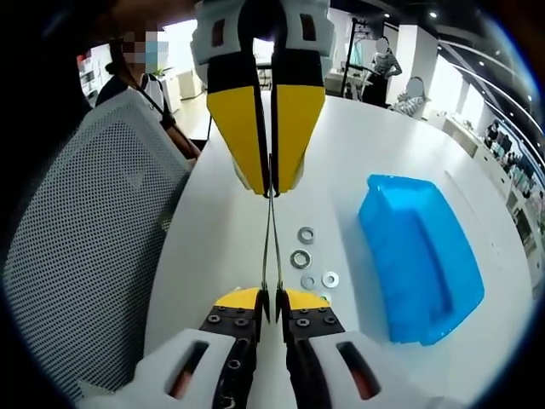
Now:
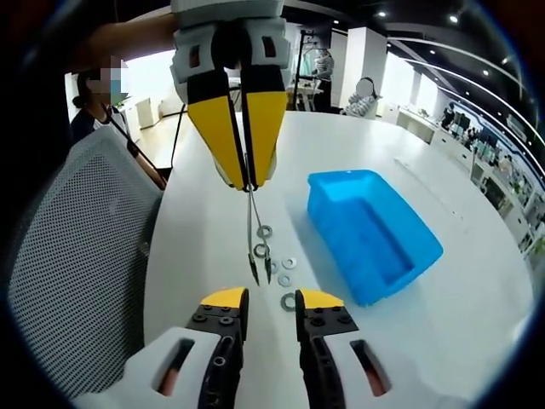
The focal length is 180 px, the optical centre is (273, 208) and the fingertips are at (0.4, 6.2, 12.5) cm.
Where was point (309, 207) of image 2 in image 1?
[361, 213]
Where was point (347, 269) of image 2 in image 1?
[390, 298]
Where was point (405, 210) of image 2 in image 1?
[458, 234]
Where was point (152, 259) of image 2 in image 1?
[169, 240]
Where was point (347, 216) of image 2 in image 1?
[400, 230]
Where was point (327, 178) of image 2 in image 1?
[387, 182]
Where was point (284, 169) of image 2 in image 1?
[334, 162]
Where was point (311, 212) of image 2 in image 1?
[362, 219]
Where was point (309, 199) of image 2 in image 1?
[363, 203]
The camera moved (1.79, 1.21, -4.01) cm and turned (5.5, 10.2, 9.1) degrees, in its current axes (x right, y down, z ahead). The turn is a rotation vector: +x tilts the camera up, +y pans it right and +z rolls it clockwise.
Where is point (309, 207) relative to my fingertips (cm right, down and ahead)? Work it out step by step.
Match in image 1: (361, 213)
Lens distortion: too large to triangulate
Depth ≈ 23.7 cm
Right of the camera = (x - centre x) · depth / focal length = (309 - 273) · 23.7 / 180 = 4.7 cm
Down from the camera = (y - centre y) · depth / focal length = (207 - 208) · 23.7 / 180 = -0.1 cm
From the fingertips = (right, down, depth) - fingertips = (4.7, -0.1, 23.7) - (0.4, 6.2, 12.5) = (4.3, -6.3, 11.2) cm
Is that point where the fingertips would close? no
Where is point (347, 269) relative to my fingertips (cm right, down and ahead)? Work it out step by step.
Match in image 1: (390, 298)
Lens distortion: too large to triangulate
Depth ≈ 16.8 cm
Right of the camera ≈ 7.6 cm
Down from the camera ≈ 6.3 cm
From the fingertips = (right, down, depth) - fingertips = (7.6, 6.3, 16.8) - (0.4, 6.2, 12.5) = (7.2, 0.1, 4.3) cm
Is that point where the fingertips would close? no
